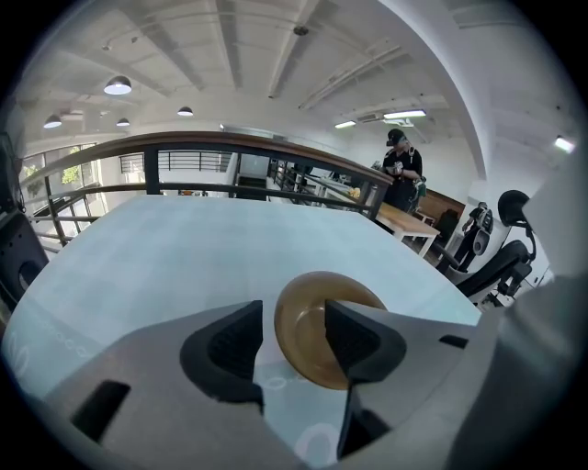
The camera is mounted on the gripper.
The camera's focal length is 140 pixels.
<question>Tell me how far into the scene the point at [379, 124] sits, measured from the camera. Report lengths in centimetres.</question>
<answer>roughly 360.6 centimetres</answer>
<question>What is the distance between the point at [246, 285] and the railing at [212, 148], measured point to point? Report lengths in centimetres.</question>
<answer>roughly 56.6 centimetres</answer>
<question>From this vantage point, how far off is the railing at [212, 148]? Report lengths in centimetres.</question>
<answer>roughly 45.6 centimetres</answer>
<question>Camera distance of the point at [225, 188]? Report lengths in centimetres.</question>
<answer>roughly 58.1 centimetres</answer>
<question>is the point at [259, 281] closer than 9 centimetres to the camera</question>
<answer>no</answer>
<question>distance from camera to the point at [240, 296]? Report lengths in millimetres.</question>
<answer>roughly 164 millimetres</answer>
